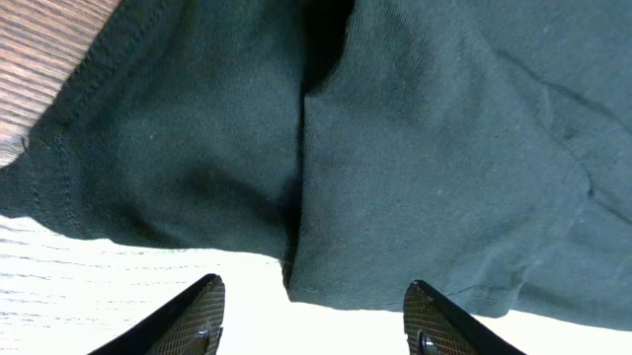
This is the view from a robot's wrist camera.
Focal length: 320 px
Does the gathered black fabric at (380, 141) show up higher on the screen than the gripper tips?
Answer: Yes.
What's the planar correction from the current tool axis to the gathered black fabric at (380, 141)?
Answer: 2.7 cm right, 2.7 cm up.
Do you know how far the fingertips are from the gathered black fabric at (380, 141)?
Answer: 6.7 cm.
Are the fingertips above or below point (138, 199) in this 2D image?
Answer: Below.
